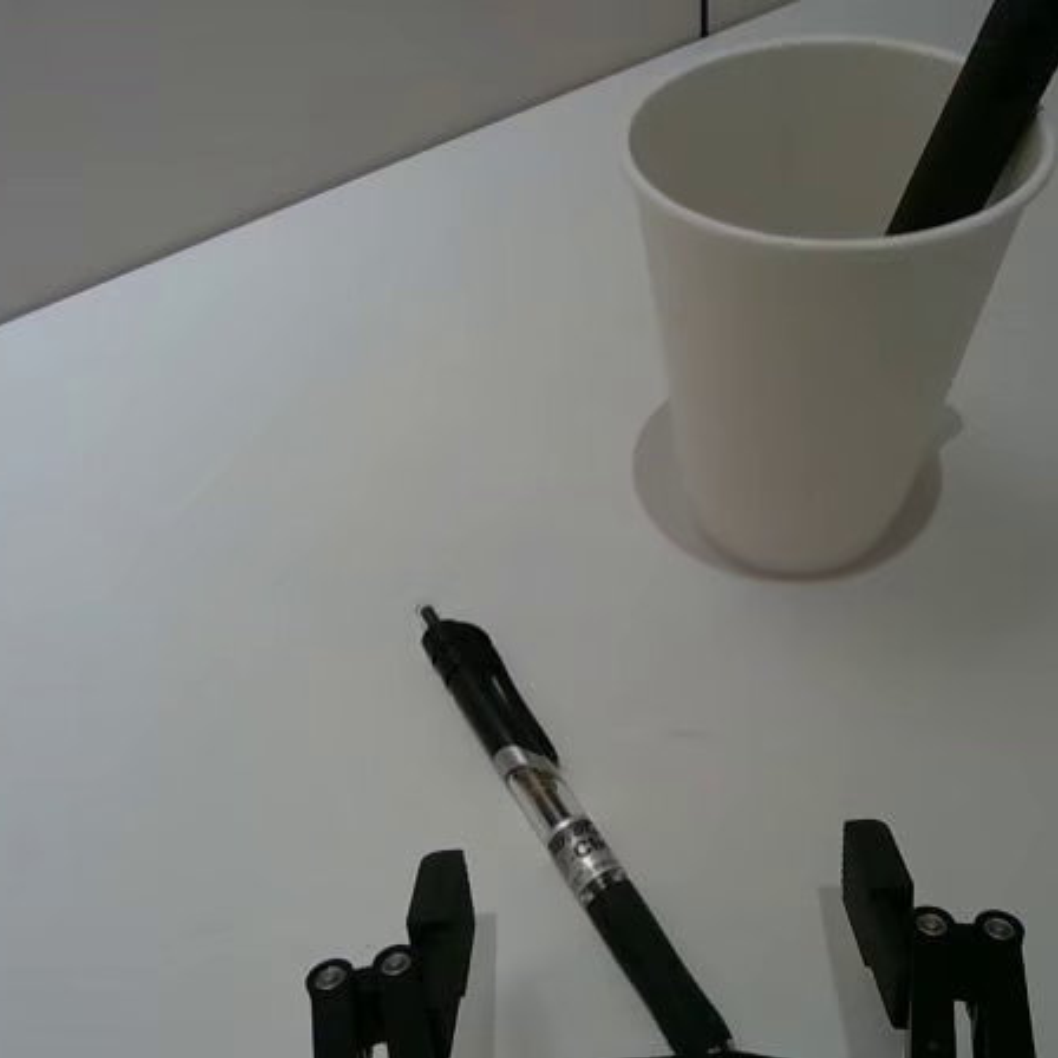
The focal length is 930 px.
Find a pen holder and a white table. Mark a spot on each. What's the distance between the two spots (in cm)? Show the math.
Pen holder: at (837, 355), depth ≈ 20.0 cm
White table: at (142, 593), depth ≈ 27.2 cm
Gap across the image ≈ 19.4 cm
Depth gap = 27.2 − 20.0 = 7.2 cm
Total distance = √(gap across the image² + depth gap²) = √(19.4² + 7.2²) = 20.7 cm
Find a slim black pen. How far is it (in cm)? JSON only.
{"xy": [567, 827], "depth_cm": 21.8}
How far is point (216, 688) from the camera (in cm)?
25.3
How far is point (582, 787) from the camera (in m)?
0.236
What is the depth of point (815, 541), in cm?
26.0
